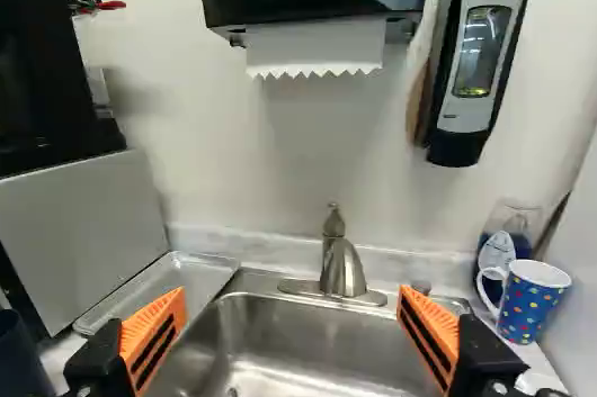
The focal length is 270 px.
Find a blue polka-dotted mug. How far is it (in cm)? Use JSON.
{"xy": [537, 301], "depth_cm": 45.3}
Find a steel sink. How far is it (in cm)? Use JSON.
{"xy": [269, 340], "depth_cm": 67.7}
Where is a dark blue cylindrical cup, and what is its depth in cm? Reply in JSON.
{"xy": [1, 367], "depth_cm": 32.4}
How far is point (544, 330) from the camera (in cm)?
49.4
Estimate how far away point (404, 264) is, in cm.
65.9
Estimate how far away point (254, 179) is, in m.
0.69
